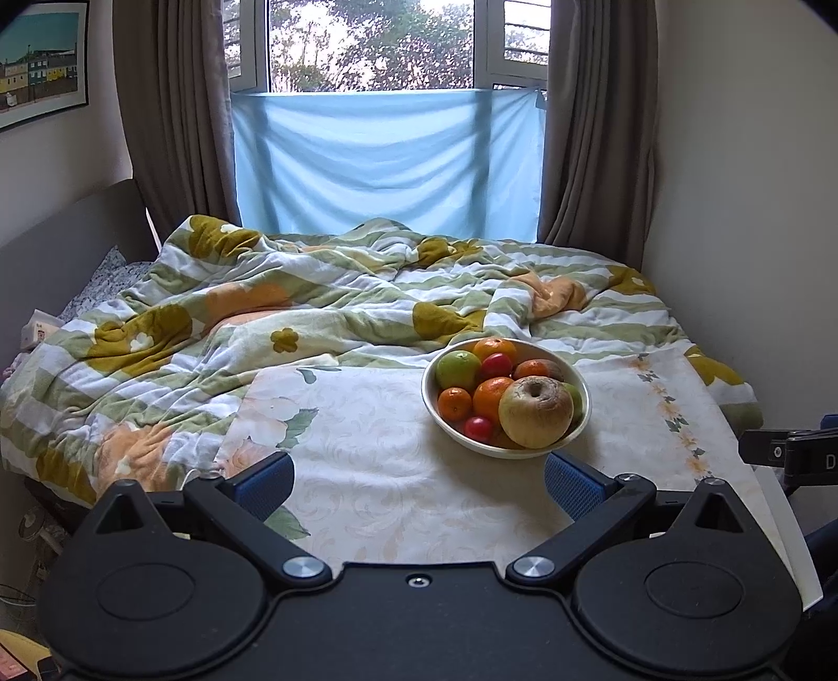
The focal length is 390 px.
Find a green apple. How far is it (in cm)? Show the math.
Pixel: (458, 367)
Endpoints: (436, 368), (478, 372)
Size in the image = sqrt((478 - 436)**2 + (372 - 368)**2) = 42 px
Actual size ~ 4.8 cm
Distance = focal length * actual size / size in the image = 390 * 4.8 / 42 = 44.6 cm
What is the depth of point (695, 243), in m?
0.969
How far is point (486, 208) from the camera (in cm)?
152.4
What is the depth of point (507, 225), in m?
1.567
